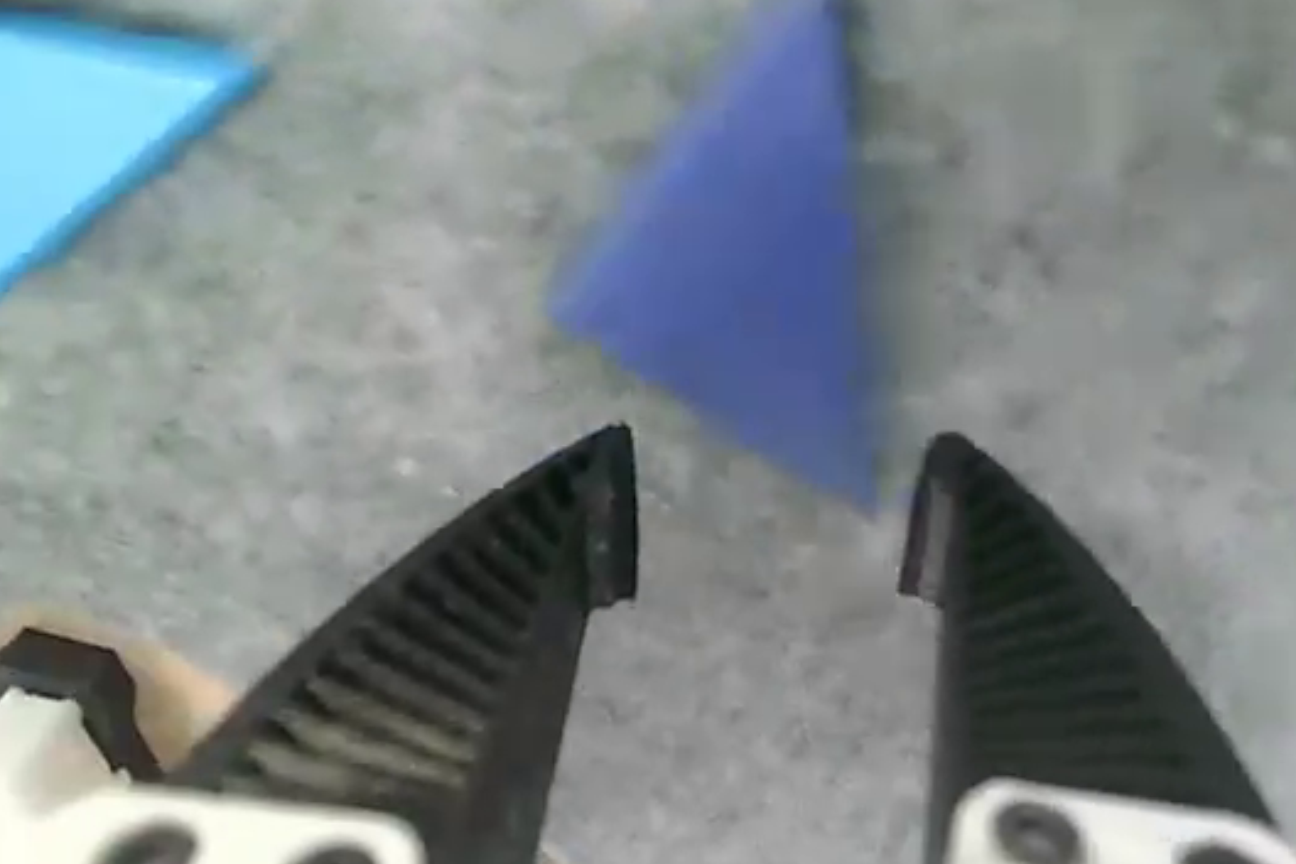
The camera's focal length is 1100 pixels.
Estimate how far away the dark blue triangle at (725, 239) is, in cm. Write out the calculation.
True size ~ 3.1 cm
Edges: (590, 248), (855, 231)
Size in the image = sqrt((855 - 590)**2 + (248 - 231)**2) = 266 px
Depth = focal length * true size / size in the image = 1100 * 3.1 / 266 = 12.8 cm
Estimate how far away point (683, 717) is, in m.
0.160
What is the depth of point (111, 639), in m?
0.160
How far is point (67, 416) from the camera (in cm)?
14.1
